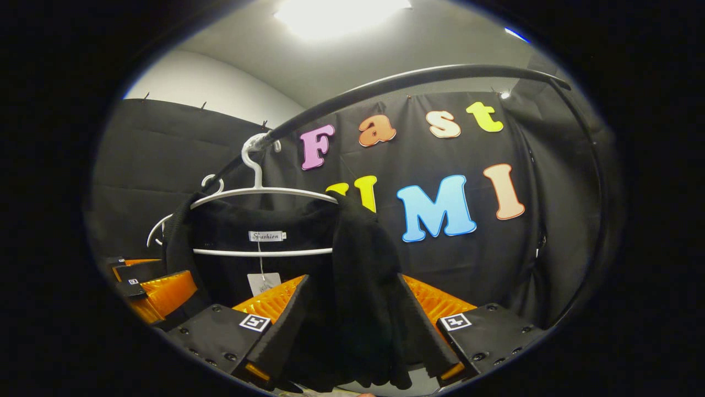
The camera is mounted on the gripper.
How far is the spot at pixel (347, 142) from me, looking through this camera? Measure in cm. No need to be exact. approx. 105 centimeters
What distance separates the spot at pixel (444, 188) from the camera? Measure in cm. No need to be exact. approx. 75 centimeters
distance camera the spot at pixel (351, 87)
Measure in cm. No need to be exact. approx. 207 centimeters
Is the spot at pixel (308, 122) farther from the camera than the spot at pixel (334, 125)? no
